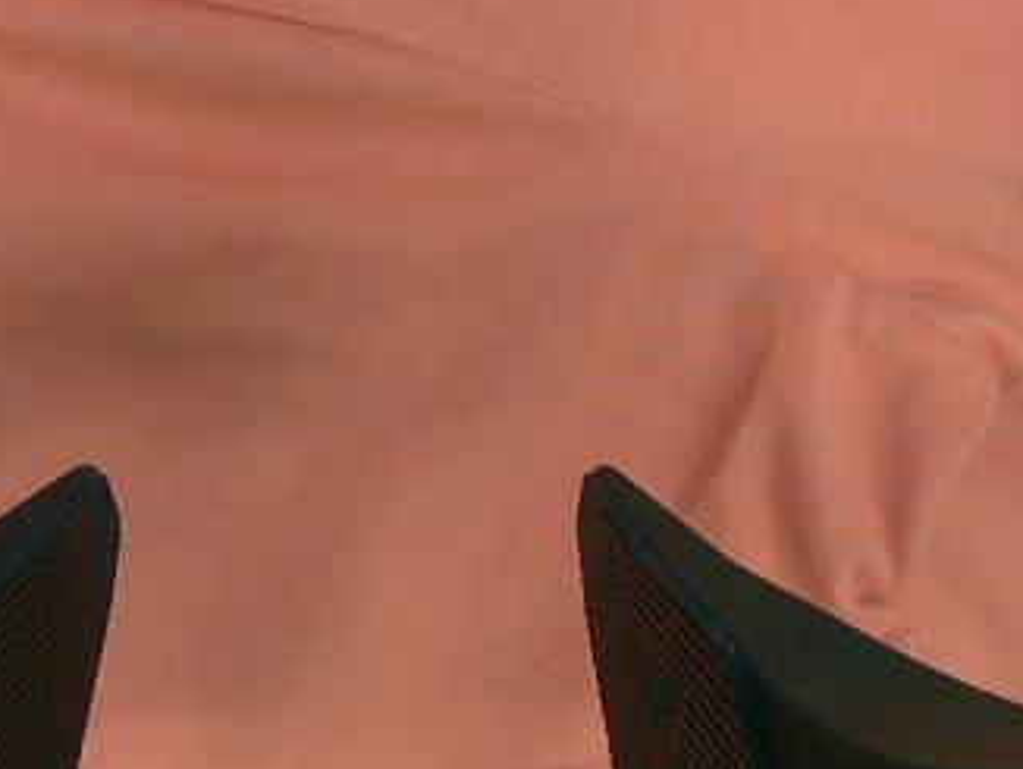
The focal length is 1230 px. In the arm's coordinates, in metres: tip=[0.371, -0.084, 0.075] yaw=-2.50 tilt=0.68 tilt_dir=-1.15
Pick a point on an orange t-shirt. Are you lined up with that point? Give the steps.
Orange t-shirt: pixel (324, 76)
Going straight down, the gripper lands at: (292, 354)
Gap right in the image: about 0.006 m
Gap up in the image: about 0.047 m
Image right, in the arm's axes = (cos(yaw), sin(yaw)) = (cos(-2.50), sin(-2.50)) = (-0.801, -0.598)
Image up, in the arm's axes = (-sin(yaw), cos(yaw)) = (0.598, -0.801)
Move = gap right * image right + gap up * image up = 0.006 * (-0.801, -0.598) + 0.047 * (0.598, -0.801) = (0.023, -0.041) m
Goal = tip + move = (0.371, -0.084) + (0.023, -0.041) = (0.394, -0.125) m
Distance to move = sqrt(0.023^2 + (-0.041)^2) = 0.047 m
Lined up (within 0.02 m)? 0.047 >= 0.02, so no
